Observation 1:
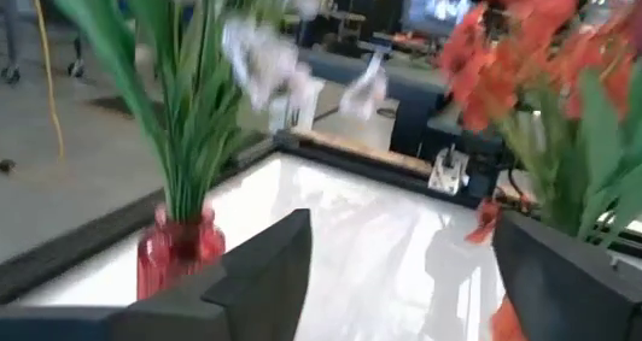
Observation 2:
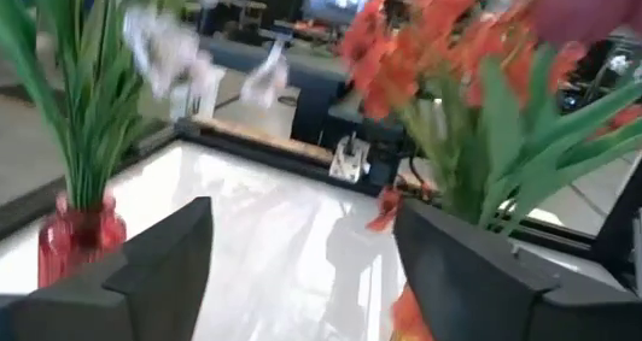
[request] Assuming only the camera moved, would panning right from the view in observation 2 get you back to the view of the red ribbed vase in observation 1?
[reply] no
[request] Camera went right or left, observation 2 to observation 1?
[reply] left
